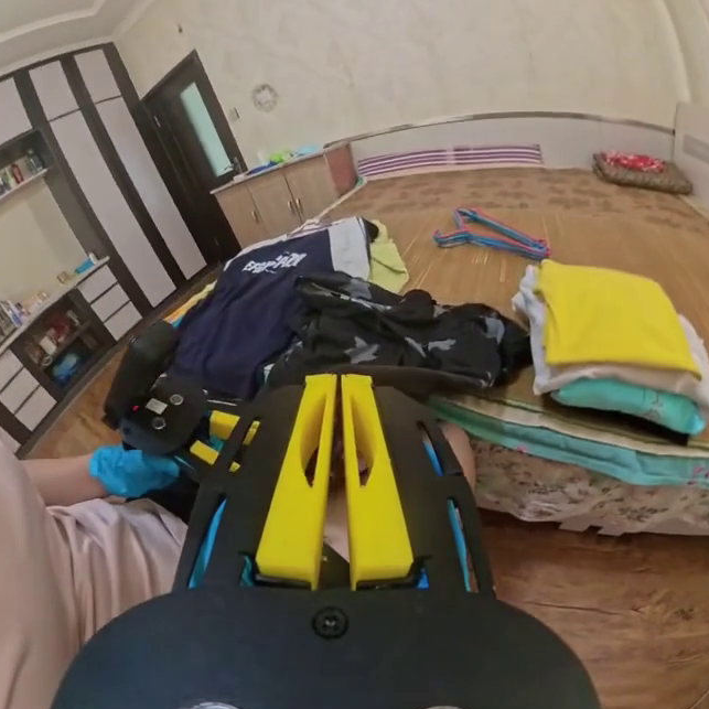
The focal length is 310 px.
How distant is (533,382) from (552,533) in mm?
551

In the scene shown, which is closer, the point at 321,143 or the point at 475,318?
the point at 475,318

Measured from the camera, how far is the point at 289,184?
1.967m

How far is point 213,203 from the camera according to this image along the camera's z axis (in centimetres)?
272.0

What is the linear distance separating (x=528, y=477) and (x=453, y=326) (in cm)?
29.0

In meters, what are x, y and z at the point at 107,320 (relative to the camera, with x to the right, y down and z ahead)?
(-2.282, -0.366, 2.307)

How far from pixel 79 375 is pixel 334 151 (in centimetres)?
289.8

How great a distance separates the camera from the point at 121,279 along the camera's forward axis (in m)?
2.354

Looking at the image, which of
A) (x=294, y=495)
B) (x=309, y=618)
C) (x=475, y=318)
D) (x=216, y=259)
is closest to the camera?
(x=309, y=618)

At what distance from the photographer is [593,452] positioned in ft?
1.187

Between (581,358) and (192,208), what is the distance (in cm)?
342.2

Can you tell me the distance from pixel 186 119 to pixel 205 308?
2.743m

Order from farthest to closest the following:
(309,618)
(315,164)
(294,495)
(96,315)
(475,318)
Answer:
(96,315) → (315,164) → (475,318) → (294,495) → (309,618)

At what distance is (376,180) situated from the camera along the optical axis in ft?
6.730

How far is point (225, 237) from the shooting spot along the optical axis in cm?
287.0

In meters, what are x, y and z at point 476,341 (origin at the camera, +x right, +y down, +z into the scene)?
(0.195, -0.023, 0.476)

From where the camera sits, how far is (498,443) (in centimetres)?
43.3

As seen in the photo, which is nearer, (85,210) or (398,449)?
(398,449)

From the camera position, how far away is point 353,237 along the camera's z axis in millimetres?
863

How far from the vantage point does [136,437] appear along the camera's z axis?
198 mm

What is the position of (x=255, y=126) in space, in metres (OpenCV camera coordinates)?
(-0.772, -1.920, 2.114)

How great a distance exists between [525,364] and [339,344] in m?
0.328

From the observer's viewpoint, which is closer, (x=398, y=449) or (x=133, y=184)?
(x=398, y=449)
